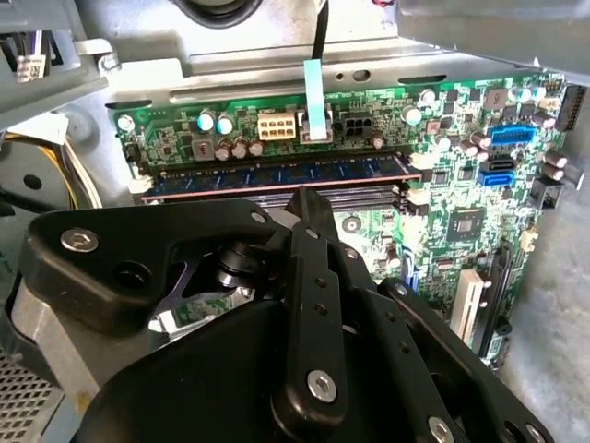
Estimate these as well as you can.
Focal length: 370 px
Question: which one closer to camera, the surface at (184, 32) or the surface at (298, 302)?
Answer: surface at (298, 302)

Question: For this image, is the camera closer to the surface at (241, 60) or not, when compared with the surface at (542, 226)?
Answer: Yes.

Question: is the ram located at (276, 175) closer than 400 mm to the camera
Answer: Yes.

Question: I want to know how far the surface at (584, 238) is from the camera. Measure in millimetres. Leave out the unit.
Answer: 200

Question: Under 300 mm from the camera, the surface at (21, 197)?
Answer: Yes.

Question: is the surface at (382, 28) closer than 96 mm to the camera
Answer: No.

